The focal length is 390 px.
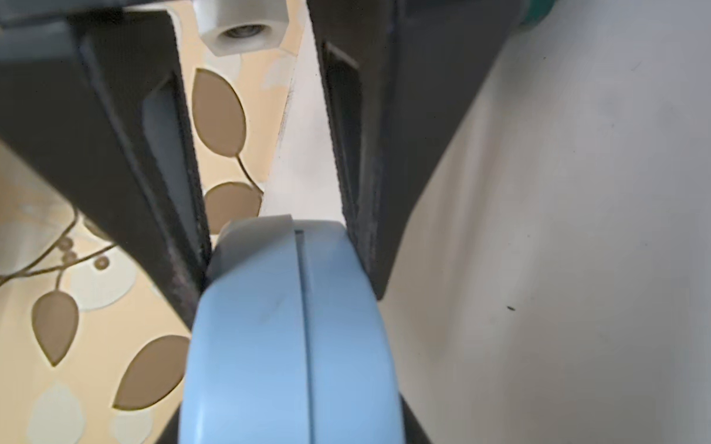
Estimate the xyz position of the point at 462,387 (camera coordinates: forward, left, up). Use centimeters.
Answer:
(20.3, -4.8, -7.2)

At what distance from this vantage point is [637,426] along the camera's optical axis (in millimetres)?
148

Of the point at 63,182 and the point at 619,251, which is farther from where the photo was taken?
the point at 619,251

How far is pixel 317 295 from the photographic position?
8.6cm

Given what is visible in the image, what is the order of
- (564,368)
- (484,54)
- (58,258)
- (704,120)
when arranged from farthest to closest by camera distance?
(58,258), (564,368), (704,120), (484,54)

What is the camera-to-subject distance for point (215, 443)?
0.218 feet

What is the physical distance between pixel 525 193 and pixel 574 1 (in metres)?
0.084

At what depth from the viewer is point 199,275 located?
8.4 centimetres

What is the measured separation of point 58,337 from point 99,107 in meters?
0.524

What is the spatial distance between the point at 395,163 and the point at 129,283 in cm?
50.1

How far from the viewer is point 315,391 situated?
7.3cm

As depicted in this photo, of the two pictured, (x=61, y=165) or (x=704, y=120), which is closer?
(x=61, y=165)

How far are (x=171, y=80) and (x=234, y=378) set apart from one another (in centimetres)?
5.7

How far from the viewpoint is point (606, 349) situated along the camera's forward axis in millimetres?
158

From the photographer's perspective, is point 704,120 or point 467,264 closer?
point 704,120

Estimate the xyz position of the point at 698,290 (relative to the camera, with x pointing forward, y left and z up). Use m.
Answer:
(0.140, -0.103, -0.018)

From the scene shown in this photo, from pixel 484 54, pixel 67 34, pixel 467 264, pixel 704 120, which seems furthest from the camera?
pixel 467 264

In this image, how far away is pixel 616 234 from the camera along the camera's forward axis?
0.161 metres

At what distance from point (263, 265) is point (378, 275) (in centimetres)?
2.6

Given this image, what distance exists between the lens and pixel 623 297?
15.6 cm

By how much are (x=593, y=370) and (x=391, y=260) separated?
111 millimetres

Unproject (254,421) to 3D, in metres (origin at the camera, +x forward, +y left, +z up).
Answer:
(0.069, 0.018, -0.032)

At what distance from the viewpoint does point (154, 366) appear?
49.5 centimetres
